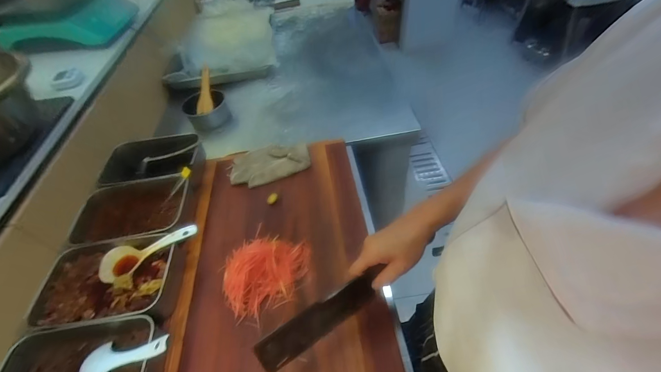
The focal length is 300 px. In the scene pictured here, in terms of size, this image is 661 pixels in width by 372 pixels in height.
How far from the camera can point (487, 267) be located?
208 mm

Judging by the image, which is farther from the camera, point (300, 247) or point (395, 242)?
point (300, 247)

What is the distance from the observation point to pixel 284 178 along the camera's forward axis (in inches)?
27.15

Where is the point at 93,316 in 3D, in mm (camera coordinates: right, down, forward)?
(-387, 212, 484)

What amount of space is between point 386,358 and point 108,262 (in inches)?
20.00

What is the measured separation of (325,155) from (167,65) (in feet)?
2.156

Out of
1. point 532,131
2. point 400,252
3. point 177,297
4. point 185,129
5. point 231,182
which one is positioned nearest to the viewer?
point 532,131

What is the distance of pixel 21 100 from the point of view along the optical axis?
0.501 metres

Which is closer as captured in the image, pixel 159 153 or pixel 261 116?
pixel 159 153

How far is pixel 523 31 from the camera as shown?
103.3 cm

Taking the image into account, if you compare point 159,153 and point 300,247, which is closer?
point 300,247

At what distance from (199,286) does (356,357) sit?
317 mm

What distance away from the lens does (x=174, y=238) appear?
1.738 feet

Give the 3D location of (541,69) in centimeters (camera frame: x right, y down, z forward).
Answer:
(76.9, -42.4, 108.1)

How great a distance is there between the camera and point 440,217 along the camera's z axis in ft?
1.274

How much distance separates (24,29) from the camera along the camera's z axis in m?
0.700

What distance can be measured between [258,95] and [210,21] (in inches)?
13.70

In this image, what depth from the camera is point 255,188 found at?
67.6 centimetres

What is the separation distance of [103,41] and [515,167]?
3.014 feet

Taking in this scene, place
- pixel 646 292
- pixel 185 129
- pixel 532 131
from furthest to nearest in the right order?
1. pixel 185 129
2. pixel 532 131
3. pixel 646 292

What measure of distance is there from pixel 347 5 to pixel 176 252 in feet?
2.743

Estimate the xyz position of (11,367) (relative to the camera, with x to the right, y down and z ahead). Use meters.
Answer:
(-0.458, 0.261, 0.427)

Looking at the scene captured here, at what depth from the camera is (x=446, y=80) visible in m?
1.206
